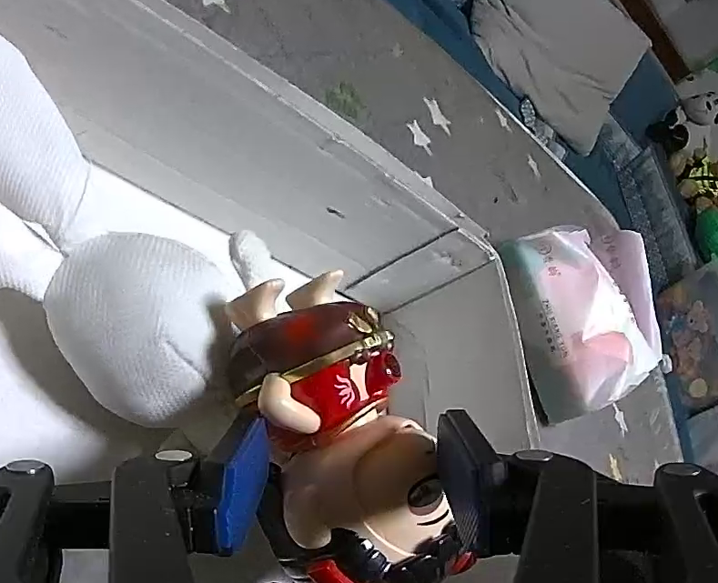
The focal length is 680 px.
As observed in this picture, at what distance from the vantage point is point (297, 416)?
153 millimetres

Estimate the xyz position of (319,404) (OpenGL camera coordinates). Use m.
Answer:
(-0.009, -0.026, -0.156)

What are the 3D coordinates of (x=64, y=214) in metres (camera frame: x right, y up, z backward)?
(-0.081, 0.021, -0.173)

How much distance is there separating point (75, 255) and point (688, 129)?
8.500ft

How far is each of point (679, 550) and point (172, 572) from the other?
6.1 cm

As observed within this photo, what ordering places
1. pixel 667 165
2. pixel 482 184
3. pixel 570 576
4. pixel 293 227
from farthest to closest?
pixel 667 165 → pixel 482 184 → pixel 293 227 → pixel 570 576

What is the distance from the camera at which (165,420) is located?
0.589 ft

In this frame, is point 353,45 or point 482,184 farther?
point 482,184

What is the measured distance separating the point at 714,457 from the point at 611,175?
103.7 cm

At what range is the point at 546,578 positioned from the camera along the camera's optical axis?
0.230 feet

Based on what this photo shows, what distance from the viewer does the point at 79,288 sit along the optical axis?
16.3 cm

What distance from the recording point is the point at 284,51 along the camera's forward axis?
0.364 m

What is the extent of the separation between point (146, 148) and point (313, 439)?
0.127m

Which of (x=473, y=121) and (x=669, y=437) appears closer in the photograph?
(x=473, y=121)

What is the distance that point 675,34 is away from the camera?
2626 millimetres

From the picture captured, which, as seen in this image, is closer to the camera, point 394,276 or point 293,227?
point 293,227

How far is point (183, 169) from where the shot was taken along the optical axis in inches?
9.28

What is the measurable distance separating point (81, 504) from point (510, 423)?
19.9cm

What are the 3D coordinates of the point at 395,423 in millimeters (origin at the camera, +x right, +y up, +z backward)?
(9, -32, -160)

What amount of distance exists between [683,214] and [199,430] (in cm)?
229.6

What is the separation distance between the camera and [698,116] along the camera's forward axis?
2.315 m

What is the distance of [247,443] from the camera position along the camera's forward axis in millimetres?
124

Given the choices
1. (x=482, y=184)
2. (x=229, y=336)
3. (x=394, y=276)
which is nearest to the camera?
(x=229, y=336)
